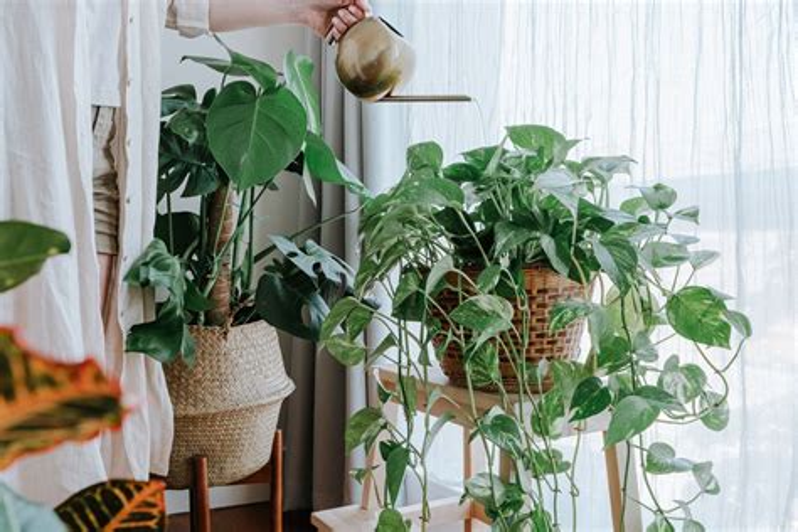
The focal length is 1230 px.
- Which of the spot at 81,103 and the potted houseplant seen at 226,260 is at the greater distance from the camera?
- the potted houseplant seen at 226,260
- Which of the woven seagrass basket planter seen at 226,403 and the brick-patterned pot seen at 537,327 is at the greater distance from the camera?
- the woven seagrass basket planter
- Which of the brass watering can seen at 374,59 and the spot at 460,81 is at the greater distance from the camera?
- the spot at 460,81
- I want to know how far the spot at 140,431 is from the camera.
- 248.6 cm
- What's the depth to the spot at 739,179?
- 244.1 cm
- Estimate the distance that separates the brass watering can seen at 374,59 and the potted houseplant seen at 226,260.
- 90.0 cm
